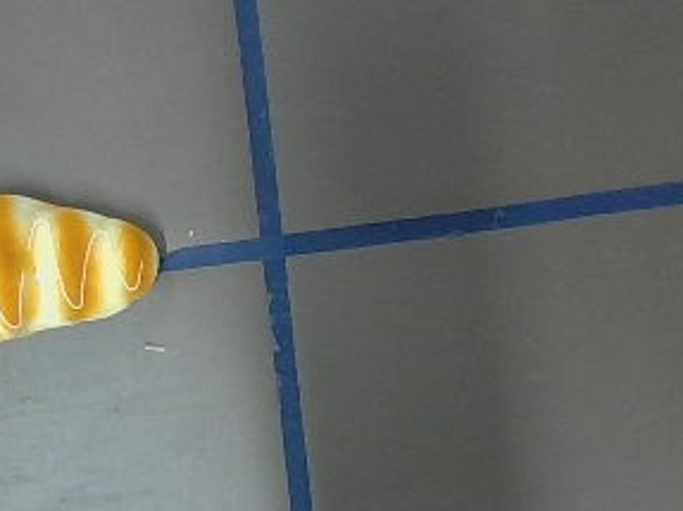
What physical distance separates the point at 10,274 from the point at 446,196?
0.625ft

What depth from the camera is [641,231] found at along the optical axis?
0.509m

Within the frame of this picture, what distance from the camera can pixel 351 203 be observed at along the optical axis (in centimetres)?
49.5

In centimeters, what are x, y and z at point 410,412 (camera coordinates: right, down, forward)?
(3.1, 7.1, 50.5)

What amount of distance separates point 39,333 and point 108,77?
11.6cm

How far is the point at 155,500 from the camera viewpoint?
49.5cm

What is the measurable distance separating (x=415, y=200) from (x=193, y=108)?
10.4 centimetres

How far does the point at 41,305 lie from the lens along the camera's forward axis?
461 mm

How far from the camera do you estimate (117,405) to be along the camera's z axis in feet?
1.610

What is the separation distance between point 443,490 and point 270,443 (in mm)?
82

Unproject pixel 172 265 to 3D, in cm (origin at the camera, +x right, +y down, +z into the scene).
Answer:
(-7.4, 0.4, 48.9)

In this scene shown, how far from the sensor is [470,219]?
1.643ft

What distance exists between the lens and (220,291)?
492 mm

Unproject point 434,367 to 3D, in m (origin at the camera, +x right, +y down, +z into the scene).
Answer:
(0.041, 0.050, 0.504)

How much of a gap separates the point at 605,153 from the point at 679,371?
0.103 m

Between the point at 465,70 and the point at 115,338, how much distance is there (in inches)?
7.50

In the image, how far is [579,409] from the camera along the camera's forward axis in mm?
512

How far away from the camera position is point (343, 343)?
1.638ft
